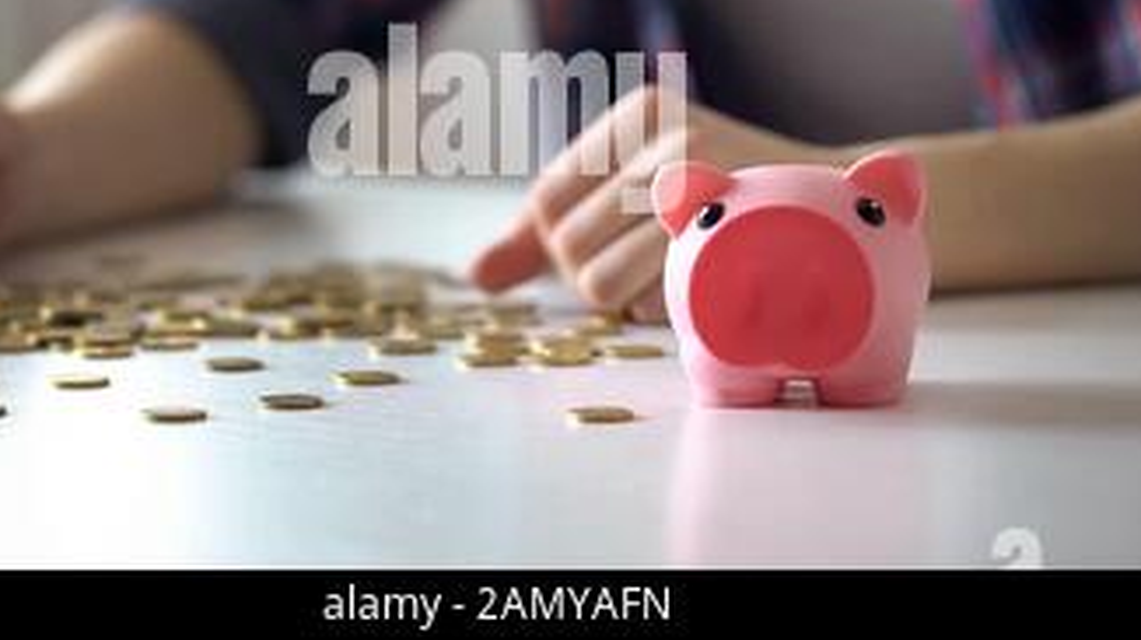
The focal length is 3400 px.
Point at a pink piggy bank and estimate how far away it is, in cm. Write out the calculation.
Position in the image: (796, 278)
Endpoints: (666, 267), (925, 288)
Size in the image = √((925 − 666)² + (288 − 267)²) = 260 px
Real size ≈ 7.6 cm
Depth = focal length × real size ÷ size in the image = 3400 × 7.6 ÷ 260 = 99.4 cm
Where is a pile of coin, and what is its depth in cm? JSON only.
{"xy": [236, 316], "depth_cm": 120.0}
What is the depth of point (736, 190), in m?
1.001
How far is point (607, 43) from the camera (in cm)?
163.3
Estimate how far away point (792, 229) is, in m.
0.987
